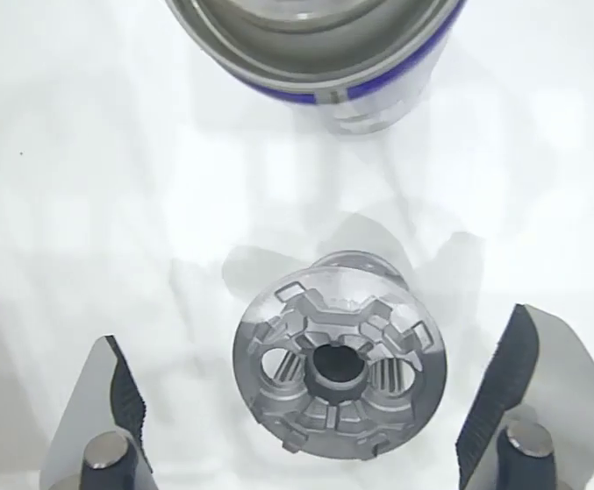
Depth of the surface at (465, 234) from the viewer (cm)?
Roughly 15.2 cm

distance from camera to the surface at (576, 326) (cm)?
Roughly 15.0 cm

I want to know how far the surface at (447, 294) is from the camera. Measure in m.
Roughly 0.158 m

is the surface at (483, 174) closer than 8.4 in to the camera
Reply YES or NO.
YES

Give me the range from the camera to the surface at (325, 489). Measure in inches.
Roughly 7.5 in

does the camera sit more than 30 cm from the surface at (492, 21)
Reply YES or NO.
NO

